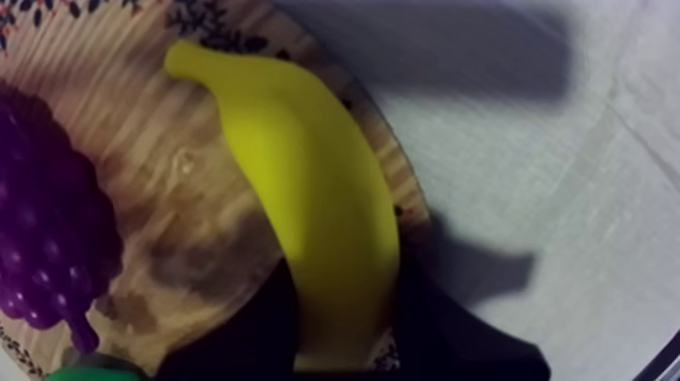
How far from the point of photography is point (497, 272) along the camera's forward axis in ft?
0.54

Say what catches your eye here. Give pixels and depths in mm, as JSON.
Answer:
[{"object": "banana", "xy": [304, 194], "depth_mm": 103}, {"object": "grapes", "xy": [52, 234], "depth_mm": 125}]

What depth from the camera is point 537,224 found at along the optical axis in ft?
0.51

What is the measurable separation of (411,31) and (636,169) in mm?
122

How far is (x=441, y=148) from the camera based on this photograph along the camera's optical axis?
148mm

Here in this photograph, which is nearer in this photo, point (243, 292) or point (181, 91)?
point (181, 91)

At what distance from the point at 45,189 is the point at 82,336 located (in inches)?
2.94

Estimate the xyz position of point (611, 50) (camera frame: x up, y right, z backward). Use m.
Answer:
(0.061, 0.115, -0.128)

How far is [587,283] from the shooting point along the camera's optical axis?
16.4 centimetres

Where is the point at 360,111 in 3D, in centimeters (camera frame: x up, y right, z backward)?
(2.6, 0.7, -12.1)

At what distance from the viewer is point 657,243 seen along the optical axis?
0.15 m

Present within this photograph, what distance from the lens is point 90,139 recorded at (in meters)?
0.15

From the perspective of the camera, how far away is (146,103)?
0.466 feet

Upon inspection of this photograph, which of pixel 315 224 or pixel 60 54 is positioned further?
pixel 60 54

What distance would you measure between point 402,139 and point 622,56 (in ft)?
0.35

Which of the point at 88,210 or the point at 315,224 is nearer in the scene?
the point at 315,224

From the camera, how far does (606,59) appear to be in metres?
0.13

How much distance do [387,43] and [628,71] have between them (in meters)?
0.11
